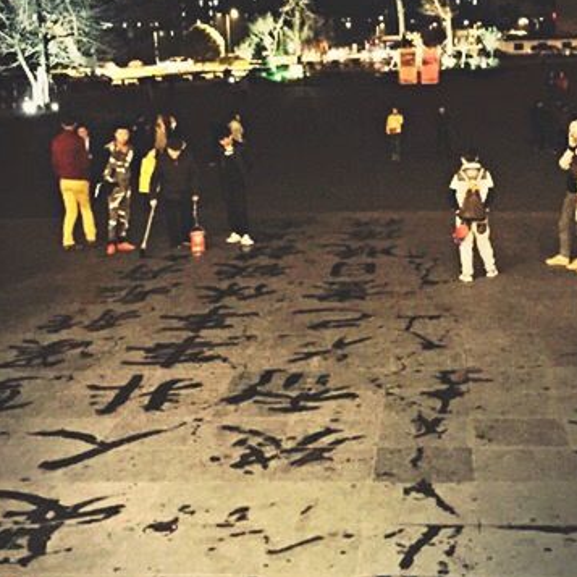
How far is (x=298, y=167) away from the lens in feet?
94.1

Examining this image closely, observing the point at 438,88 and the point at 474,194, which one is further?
the point at 438,88

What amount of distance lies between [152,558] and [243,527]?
2.03ft

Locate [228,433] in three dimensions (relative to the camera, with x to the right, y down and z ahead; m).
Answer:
(-0.41, 1.00, 9.34)

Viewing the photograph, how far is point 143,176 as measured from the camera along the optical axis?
54.4ft

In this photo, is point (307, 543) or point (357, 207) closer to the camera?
point (307, 543)

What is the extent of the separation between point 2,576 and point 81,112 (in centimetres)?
4071

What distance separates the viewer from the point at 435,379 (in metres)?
10.5

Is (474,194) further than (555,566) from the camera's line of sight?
Yes

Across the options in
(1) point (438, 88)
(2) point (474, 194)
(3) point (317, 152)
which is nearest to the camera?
(2) point (474, 194)

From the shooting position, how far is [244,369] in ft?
36.3

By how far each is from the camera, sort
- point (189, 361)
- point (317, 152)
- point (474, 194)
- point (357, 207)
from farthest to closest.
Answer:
1. point (317, 152)
2. point (357, 207)
3. point (474, 194)
4. point (189, 361)

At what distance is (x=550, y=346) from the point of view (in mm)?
11340

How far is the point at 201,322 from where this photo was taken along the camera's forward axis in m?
12.9

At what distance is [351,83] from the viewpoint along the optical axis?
59246 millimetres

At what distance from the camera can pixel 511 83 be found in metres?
53.8

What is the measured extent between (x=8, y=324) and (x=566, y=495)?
6.69 meters

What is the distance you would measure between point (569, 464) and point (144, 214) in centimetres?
1280

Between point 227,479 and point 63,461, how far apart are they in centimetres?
118

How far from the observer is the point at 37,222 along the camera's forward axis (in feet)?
66.1

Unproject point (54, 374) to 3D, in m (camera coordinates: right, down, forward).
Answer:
(-1.90, 0.69, 11.08)

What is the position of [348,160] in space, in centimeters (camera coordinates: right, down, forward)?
(132, -281, 2960)

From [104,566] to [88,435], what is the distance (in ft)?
7.71
